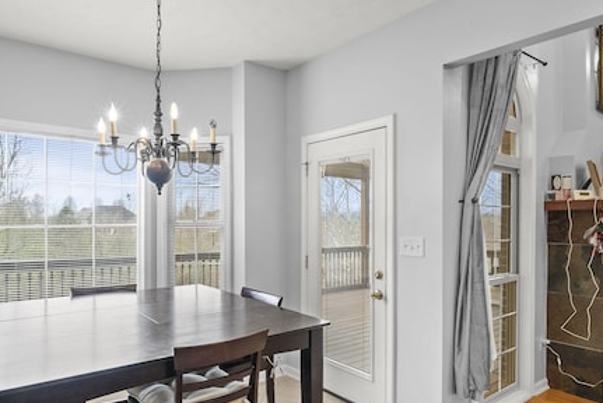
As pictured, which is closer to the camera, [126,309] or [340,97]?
[126,309]

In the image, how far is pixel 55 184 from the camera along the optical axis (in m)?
3.31

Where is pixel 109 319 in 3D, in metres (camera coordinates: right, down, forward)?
(-1.01, 0.62, 2.11)

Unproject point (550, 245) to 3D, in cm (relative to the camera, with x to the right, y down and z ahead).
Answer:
(202, 37, 370)

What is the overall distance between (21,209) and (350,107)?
2.70 m

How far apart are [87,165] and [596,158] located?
4358 mm

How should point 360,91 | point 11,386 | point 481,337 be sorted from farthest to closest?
1. point 360,91
2. point 481,337
3. point 11,386

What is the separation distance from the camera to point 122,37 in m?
3.15

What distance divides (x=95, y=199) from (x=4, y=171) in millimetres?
700

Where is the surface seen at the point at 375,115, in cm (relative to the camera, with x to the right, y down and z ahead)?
(52, -62, 320)

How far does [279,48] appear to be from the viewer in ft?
11.5

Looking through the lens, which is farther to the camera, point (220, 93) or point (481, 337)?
point (220, 93)

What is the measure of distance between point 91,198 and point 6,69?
1157mm

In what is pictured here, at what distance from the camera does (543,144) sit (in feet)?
12.0

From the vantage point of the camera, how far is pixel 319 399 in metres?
2.08

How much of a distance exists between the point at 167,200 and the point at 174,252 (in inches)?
18.7

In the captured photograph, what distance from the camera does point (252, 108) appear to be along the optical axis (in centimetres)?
381

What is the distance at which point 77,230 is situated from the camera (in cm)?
339

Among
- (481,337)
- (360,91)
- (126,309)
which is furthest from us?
(360,91)

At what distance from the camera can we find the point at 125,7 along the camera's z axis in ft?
8.95

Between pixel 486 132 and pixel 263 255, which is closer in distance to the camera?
pixel 486 132

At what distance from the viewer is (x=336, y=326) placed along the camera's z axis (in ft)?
11.4

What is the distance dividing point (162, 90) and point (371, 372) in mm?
3005
